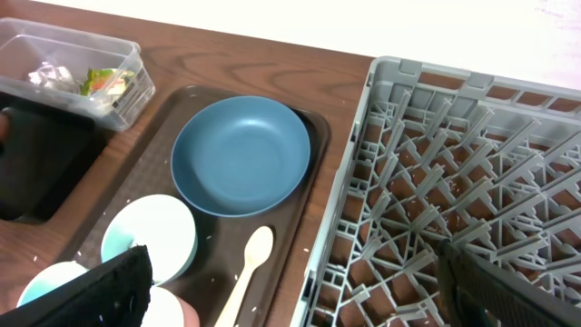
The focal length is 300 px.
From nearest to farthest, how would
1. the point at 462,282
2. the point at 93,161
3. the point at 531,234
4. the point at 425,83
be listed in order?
the point at 462,282 → the point at 531,234 → the point at 425,83 → the point at 93,161

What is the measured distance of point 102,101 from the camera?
447mm

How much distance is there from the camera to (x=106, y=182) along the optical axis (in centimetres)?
47.0

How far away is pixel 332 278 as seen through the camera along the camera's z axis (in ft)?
1.194

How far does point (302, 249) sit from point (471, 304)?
334 mm

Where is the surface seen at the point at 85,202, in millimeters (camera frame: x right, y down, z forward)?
(-314, 62, 455)

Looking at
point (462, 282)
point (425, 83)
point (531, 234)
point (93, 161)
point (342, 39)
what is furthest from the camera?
point (342, 39)

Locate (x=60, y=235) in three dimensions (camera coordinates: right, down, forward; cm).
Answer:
(-33.5, 10.9, 43.0)

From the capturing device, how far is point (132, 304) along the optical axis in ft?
0.285

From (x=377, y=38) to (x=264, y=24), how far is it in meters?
0.223

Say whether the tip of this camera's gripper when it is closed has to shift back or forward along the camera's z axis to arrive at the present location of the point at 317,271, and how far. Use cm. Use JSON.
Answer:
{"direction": "forward", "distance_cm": 20.4}

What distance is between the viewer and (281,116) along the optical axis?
0.474 meters

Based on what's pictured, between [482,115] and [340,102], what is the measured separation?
0.705 feet

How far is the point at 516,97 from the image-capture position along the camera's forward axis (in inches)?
16.06

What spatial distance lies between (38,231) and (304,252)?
39.7cm

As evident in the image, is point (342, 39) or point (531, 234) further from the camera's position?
point (342, 39)

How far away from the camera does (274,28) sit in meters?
0.594

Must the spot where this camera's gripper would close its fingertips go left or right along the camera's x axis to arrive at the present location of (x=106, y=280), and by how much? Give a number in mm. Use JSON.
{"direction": "left", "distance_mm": 46}

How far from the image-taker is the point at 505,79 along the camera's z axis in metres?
0.396

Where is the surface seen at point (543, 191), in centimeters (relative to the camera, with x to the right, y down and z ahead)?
(34.5, 3.9, 39.3)

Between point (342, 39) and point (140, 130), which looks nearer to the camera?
point (140, 130)

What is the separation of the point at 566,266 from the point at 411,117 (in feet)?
0.887

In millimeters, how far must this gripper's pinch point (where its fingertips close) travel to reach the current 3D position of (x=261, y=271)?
310

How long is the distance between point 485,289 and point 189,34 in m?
0.704

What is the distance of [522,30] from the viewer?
448 mm

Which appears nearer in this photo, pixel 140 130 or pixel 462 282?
pixel 462 282

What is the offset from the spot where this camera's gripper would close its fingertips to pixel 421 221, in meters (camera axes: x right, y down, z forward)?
(0.165, 0.038, 0.267)
